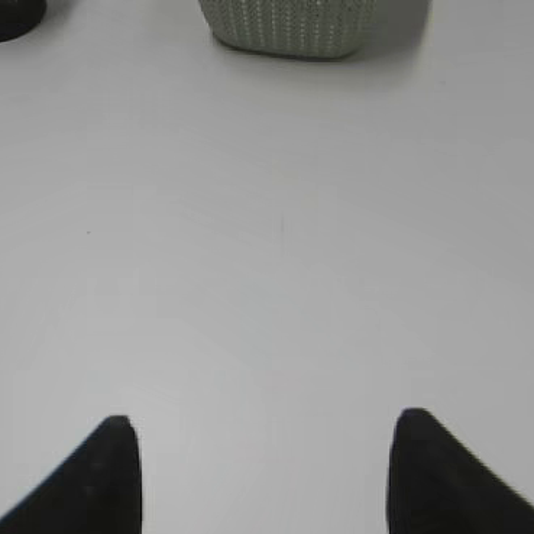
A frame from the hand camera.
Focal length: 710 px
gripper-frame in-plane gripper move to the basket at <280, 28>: right: 16 millimeters; up: 53 millimeters
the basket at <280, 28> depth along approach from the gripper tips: 430 millimeters
